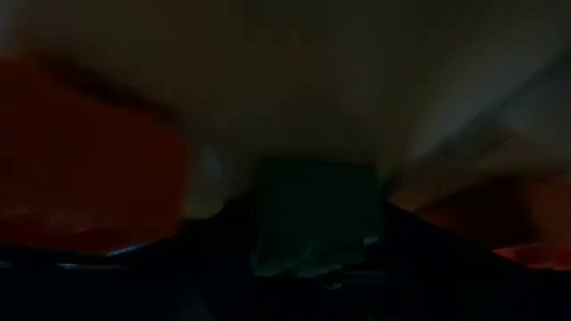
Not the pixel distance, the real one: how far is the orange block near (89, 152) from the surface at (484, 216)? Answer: They're about 101 millimeters apart.
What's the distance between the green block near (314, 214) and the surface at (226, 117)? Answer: 32 millimeters
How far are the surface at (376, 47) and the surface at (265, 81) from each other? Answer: About 18 millimeters apart.
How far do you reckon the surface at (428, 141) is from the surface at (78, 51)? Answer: Around 69 millimeters, point to point.
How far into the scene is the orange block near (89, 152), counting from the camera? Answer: The orange block near (89, 152) sits about 45 millimeters away.
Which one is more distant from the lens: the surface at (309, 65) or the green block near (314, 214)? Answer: The green block near (314, 214), I'd say.
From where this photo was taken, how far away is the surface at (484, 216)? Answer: Estimated at 86 millimeters.
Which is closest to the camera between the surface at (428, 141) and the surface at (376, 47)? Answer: The surface at (376, 47) is closer.
